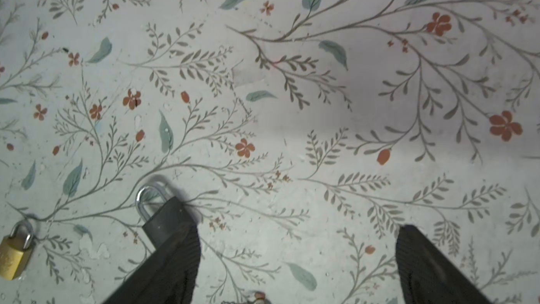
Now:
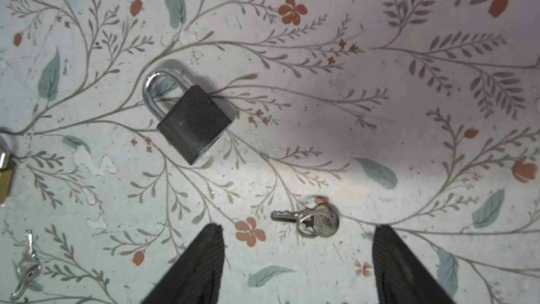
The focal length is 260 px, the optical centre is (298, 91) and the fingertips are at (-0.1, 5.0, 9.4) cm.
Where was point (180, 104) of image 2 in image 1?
[160, 211]
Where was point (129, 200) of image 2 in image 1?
[114, 281]
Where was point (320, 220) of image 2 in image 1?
out of view
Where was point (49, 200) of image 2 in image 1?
[54, 276]
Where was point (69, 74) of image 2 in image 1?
[87, 178]
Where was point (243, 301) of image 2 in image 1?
out of view
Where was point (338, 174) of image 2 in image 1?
[273, 275]
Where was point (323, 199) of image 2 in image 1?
[261, 294]
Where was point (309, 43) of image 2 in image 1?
[255, 171]
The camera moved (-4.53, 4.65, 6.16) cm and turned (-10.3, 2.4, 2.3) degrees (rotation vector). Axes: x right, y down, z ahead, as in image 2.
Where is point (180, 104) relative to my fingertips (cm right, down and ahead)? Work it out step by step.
Same point in image 1: (160, 211)
Lens distortion: small, but non-square pixels can throw off triangulation
Depth by eye ~ 14.0 cm
Right of the camera = (x - centre x) * depth / focal length = (180 - 298) * 14.0 / 260 = -6.4 cm
Down from the camera = (y - centre y) * depth / focal length = (104 - 91) * 14.0 / 260 = 0.7 cm
From the fingertips = (right, down, depth) - fingertips = (-6.4, 0.7, 14.0) - (-0.1, 5.0, 9.4) = (-6.3, -4.3, 4.6) cm
Between the fingers? no
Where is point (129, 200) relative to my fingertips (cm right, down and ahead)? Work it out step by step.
Same point in image 1: (114, 281)
Lens distortion: small, but non-square pixels can throw off triangulation
Depth by eye ~ 16.4 cm
Right of the camera ~ -10.7 cm
Down from the camera ~ 6.4 cm
From the fingertips = (right, down, depth) - fingertips = (-10.7, 6.4, 16.4) - (-0.1, 5.0, 9.4) = (-10.6, 1.4, 7.0) cm
Between the fingers? no
